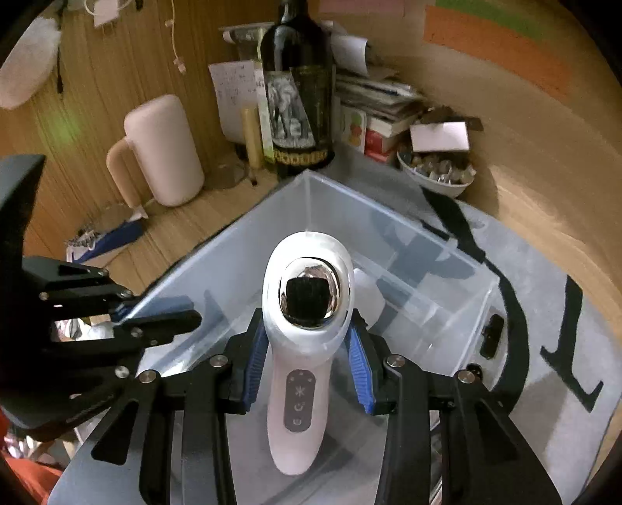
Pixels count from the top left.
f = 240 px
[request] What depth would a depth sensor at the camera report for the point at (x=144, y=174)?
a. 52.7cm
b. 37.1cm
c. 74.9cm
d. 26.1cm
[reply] d
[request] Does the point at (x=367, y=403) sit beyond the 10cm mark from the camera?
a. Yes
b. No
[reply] b
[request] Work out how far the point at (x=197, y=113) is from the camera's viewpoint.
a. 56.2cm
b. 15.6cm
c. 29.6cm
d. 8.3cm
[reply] c
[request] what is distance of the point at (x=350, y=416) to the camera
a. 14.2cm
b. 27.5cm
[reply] a
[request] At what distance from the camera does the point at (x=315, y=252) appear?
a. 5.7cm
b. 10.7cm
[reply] b
